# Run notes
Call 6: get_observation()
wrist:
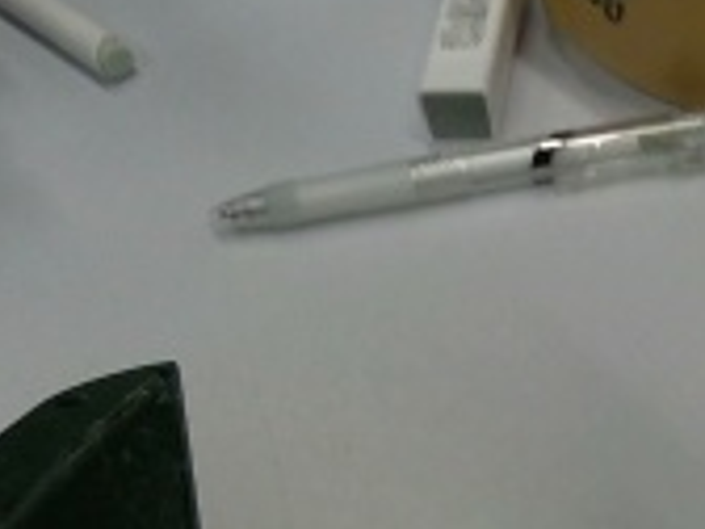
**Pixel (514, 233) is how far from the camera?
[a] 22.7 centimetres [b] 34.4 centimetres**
[a]

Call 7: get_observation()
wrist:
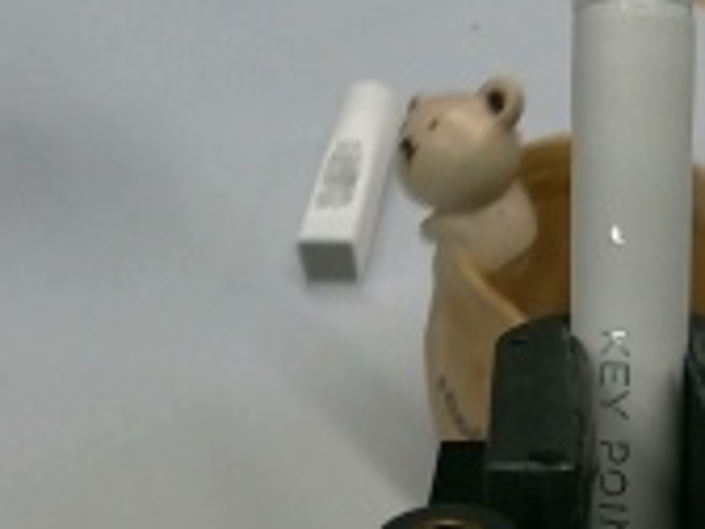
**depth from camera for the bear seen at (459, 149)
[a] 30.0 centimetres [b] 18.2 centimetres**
[b]

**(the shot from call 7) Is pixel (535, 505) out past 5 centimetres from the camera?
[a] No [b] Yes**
[b]

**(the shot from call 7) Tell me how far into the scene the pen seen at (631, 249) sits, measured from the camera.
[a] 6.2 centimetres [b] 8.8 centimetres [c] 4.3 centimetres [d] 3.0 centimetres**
[b]

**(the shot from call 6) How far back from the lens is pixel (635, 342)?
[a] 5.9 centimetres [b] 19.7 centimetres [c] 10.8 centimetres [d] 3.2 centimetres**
[b]

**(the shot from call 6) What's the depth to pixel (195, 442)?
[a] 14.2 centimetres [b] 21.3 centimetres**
[b]

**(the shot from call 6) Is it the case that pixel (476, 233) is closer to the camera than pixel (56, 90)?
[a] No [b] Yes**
[b]

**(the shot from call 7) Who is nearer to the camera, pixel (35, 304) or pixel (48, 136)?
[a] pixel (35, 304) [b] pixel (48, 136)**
[a]

